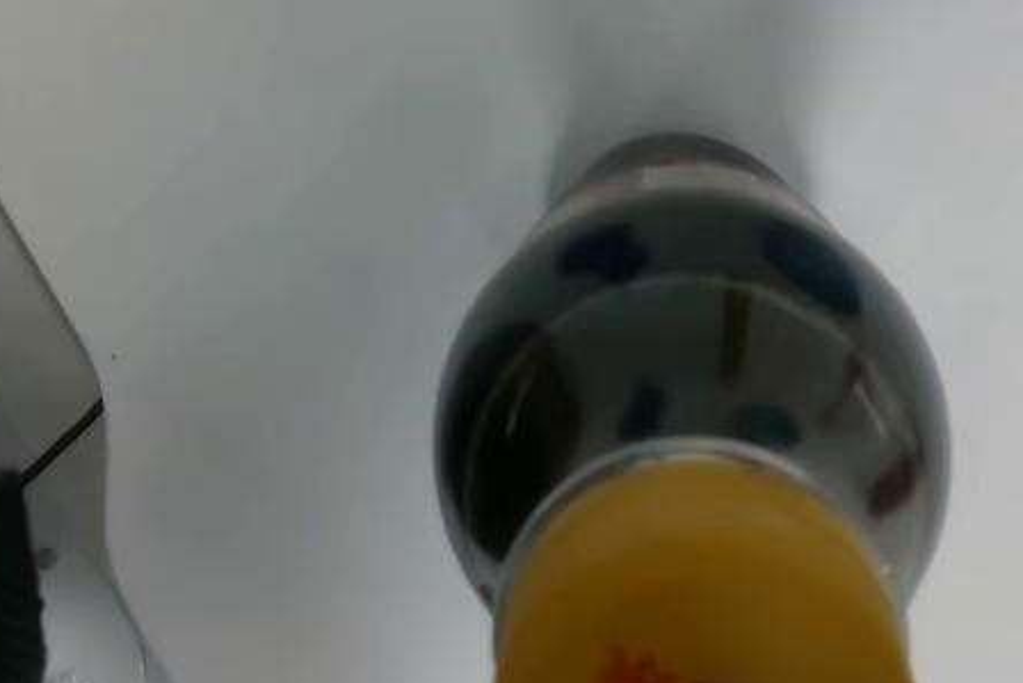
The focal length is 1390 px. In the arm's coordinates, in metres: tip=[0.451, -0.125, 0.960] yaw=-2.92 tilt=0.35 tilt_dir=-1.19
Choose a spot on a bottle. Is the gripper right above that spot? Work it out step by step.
Bottle: pixel (699, 357)
Spot straight below the gripper: (584, 567)
Error right in the image ≈ 0.012 m
Error up in the image ≈ 0.015 m
Image right, in the arm's axes = (cos(yaw), sin(yaw)) = (cos(-2.92), sin(-2.92)) = (-0.976, -0.220)
Image up, in the arm's axes = (-sin(yaw), cos(yaw)) = (0.220, -0.976)
Move = error right × image right + error up × image up = 0.012 × (-0.976, -0.220) + 0.015 × (0.220, -0.976) = (-0.008, -0.017) m
Target = tip + move = (0.451, -0.125) + (-0.008, -0.017) = (0.443, -0.142) m
Length of the move = √((-0.008)² + (-0.017)²) = 0.019 m
Lined up (within 0.02 m)? 0.019 < 0.02, so yes
